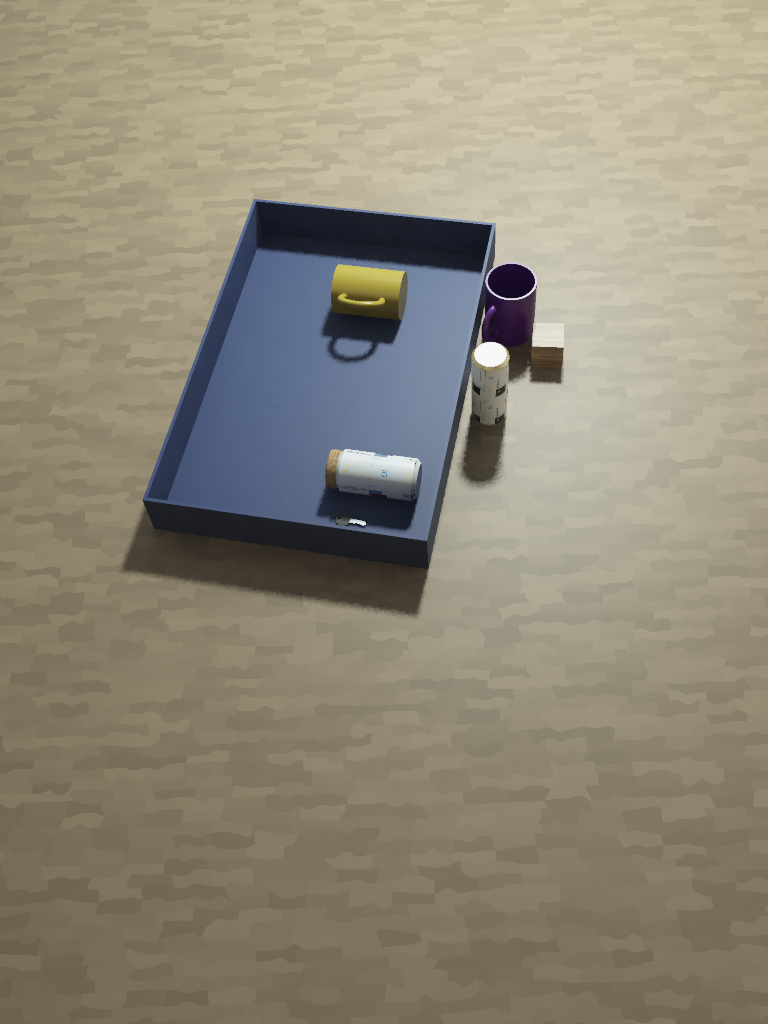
> Depth ordering question: the point at (x=422, y=945) in front of the cube at (x=547, y=345) relative to the camera? (Y/N)
Y.
> Depth ordering question: the jar at (x=374, y=474) in front of the point at (x=659, y=96) relative to the camera? (Y/N)
Y.
> Depth ordering question: the point at (x=451, y=940) in front of the mug at (x=507, y=313) relative to the camera? (Y/N)
Y.
> Depth ordering question: the point at (x=277, y=20) in front of the point at (x=232, y=454) relative to the camera? (Y/N)
N.
> Depth ordering question: the point at (x=314, y=453) in front of the point at (x=744, y=761) relative to the camera? (Y/N)
N.
> Distance, the point at (x=277, y=20) to the mug at (x=507, y=313)? Tell me briefly.
0.95 m
